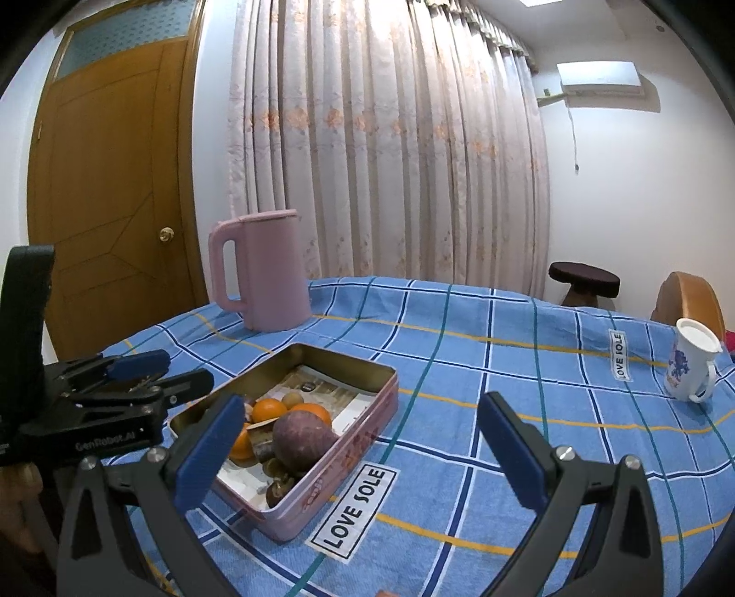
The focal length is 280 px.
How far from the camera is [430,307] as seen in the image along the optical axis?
18.72 inches

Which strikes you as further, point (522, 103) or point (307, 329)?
point (522, 103)

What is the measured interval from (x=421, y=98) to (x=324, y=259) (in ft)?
3.418

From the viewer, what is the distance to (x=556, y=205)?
6.362 feet

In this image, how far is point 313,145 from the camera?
1.024 meters

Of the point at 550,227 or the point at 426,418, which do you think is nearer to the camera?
the point at 426,418

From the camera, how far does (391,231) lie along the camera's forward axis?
1347 millimetres

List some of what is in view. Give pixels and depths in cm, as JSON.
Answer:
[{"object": "purple fruit", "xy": [303, 439], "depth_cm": 18.1}, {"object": "stool", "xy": [584, 280], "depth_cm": 150.0}]

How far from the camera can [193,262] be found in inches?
39.71

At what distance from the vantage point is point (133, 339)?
0.411 metres

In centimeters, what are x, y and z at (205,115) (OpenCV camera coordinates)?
(-61.9, -80.5, 79.8)

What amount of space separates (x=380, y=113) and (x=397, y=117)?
3.36 inches

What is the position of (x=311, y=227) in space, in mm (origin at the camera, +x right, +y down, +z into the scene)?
(-193, -359, 1109)

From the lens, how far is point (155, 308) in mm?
936

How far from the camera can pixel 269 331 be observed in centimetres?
50.3

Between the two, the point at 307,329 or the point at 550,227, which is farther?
the point at 550,227

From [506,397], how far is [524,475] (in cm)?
25.3

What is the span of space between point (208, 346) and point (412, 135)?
1346mm
